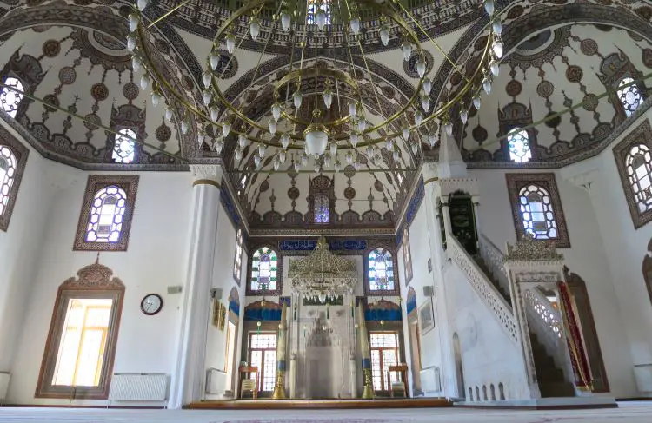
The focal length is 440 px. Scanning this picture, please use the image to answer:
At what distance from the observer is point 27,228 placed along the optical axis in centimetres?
852

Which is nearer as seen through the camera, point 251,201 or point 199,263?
point 199,263

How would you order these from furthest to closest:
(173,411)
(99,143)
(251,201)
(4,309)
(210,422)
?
(251,201)
(99,143)
(4,309)
(173,411)
(210,422)

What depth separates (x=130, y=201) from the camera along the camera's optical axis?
30.6ft

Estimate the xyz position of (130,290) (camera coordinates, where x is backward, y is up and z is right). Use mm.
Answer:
(-8586, -1534, -3785)

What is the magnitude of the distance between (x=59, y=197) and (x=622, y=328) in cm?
1158

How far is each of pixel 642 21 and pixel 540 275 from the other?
495 cm

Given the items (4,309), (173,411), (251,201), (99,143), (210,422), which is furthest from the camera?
(251,201)

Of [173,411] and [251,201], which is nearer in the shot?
[173,411]

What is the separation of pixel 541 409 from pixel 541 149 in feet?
22.7

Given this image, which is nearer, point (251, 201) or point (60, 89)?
point (60, 89)

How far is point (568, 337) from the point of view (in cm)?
521

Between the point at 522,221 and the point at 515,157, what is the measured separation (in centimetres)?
153

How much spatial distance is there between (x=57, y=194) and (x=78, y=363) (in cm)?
348

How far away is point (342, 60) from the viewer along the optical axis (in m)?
8.89

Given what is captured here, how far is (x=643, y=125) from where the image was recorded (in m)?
8.10

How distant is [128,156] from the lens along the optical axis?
32.0ft

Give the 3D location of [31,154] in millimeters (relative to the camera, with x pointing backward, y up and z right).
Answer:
(-8688, 1126, -5774)

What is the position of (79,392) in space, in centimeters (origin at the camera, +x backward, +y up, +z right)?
(-784, -320, -436)

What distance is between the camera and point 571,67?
9305 mm

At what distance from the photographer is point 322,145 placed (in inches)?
177

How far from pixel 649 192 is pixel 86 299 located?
35.1 feet

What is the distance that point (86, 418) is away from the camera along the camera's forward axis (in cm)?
304
